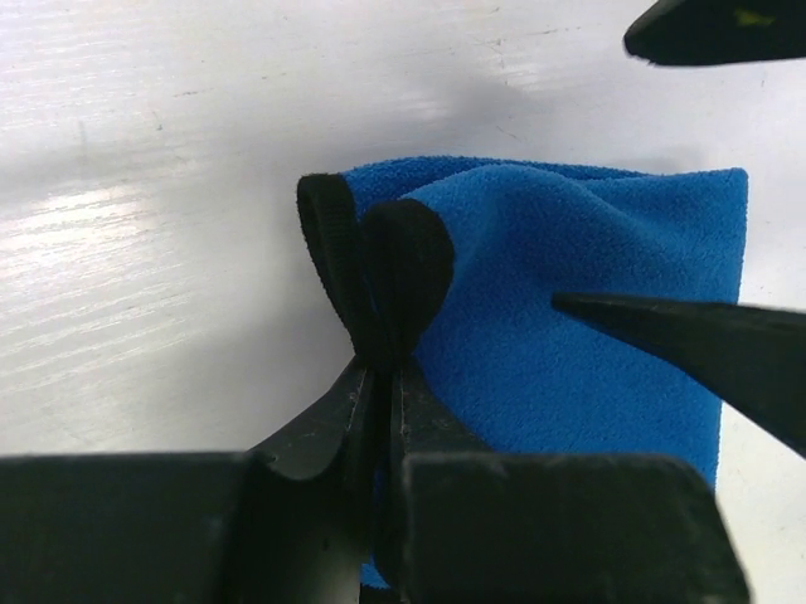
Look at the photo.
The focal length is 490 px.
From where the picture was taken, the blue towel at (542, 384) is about 148 millimetres away.
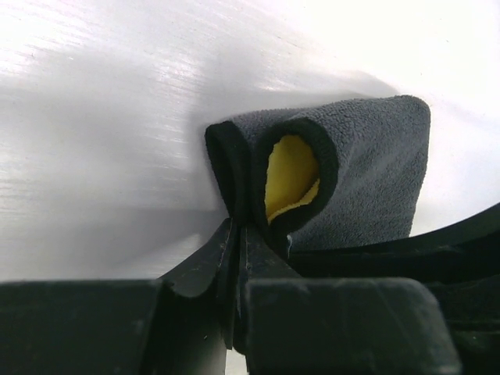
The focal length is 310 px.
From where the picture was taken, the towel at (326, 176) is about 132 millimetres away.
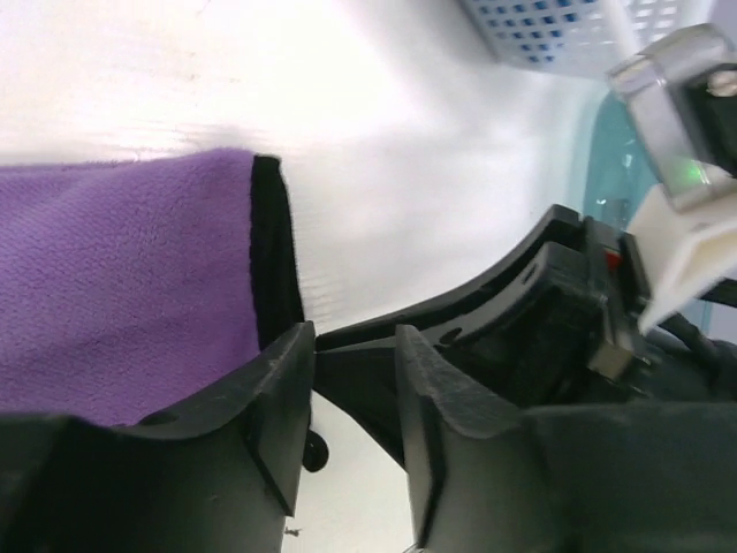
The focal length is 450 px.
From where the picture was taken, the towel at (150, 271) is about 168 millimetres away.
